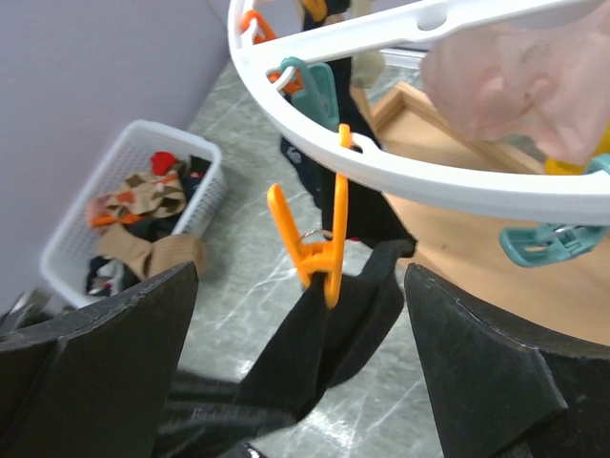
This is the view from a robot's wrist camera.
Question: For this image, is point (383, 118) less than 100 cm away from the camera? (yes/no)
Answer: yes

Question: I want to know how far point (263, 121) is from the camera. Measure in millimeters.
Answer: about 778 mm

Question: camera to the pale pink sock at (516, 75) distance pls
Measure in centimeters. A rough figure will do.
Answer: about 40 cm

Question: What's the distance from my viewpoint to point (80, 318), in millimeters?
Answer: about 89 mm

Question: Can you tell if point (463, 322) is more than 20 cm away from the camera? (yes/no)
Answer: no

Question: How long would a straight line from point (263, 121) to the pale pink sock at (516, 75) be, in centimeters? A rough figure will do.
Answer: about 50 cm

